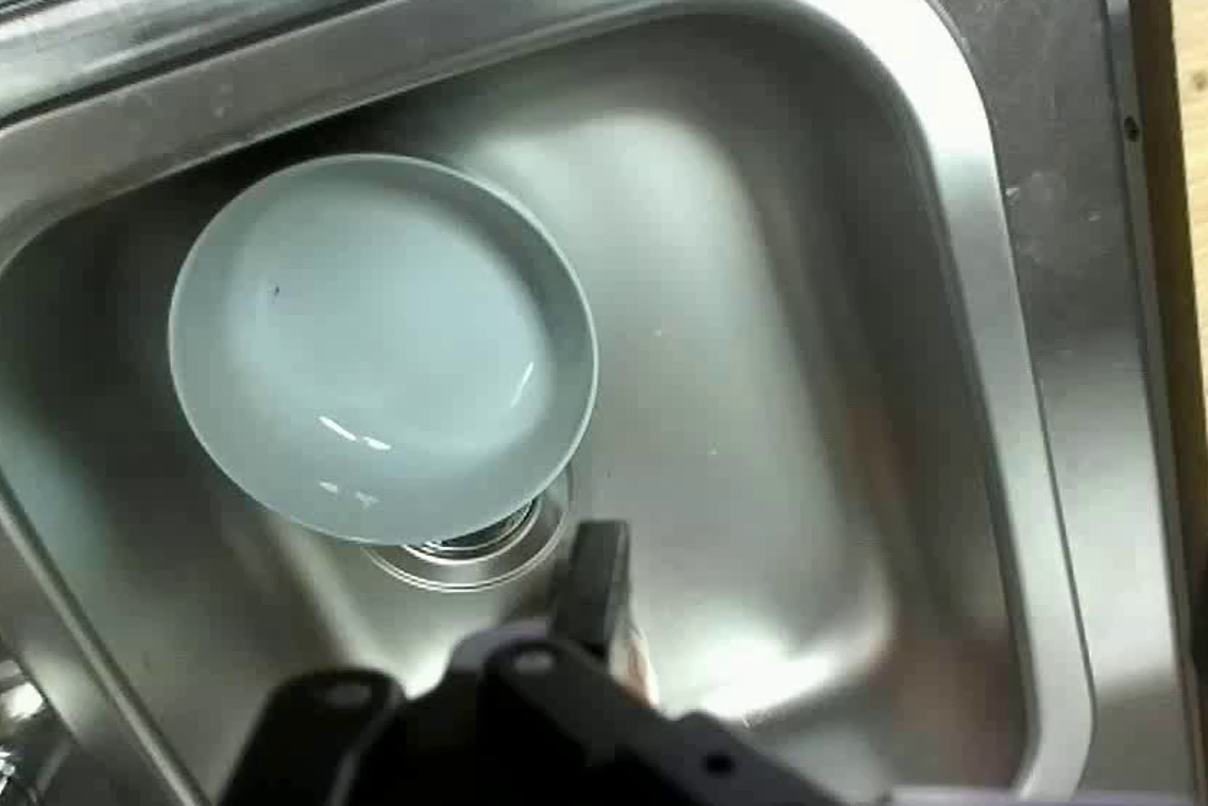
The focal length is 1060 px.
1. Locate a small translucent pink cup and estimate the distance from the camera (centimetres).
I can't find the small translucent pink cup in this picture.
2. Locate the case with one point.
I don't see any case in this image.
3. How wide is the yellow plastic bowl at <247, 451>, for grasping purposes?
I'd need a view that shows the yellow plastic bowl, and this one doesn't.
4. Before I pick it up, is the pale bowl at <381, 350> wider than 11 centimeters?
yes
